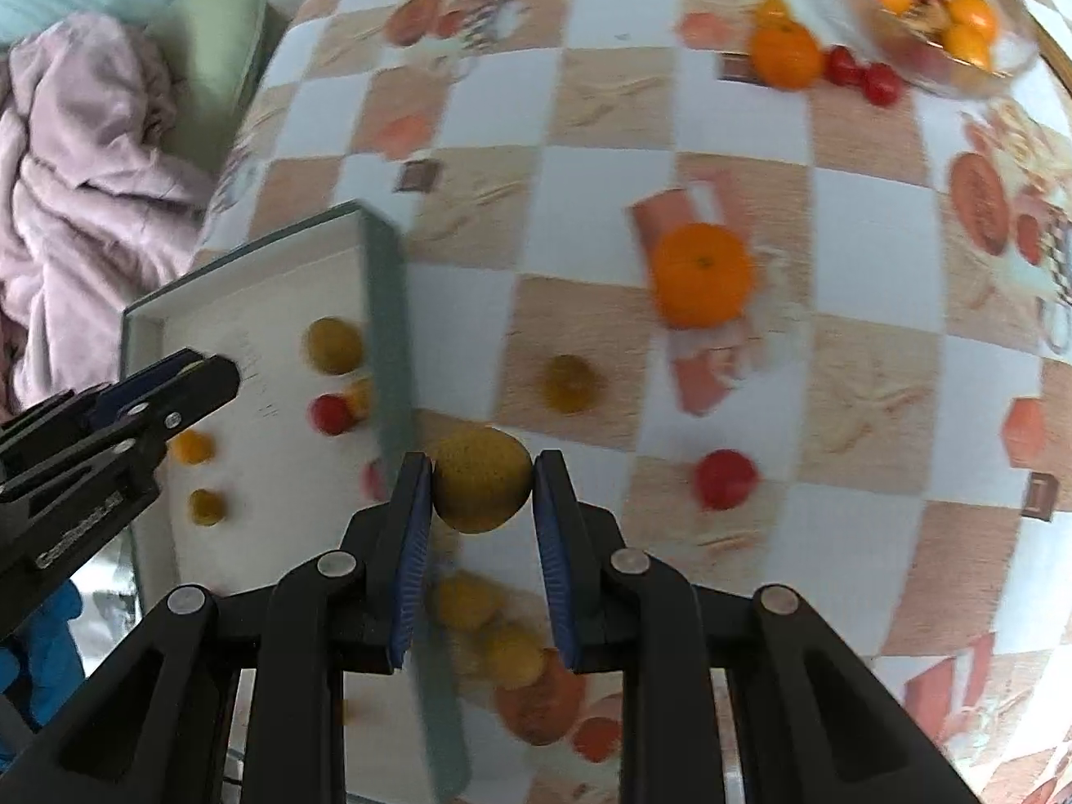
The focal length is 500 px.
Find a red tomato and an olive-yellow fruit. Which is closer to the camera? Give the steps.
Red tomato: at (875, 88), depth ≈ 15.1 cm
Olive-yellow fruit: at (480, 468), depth ≈ 11.6 cm
Comparison: 11.6 < 15.1
Closer: olive-yellow fruit
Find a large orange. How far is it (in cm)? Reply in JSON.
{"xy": [703, 273], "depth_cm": 15.8}
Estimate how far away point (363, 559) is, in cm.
7.8
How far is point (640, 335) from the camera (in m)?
0.192
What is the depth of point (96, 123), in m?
0.419
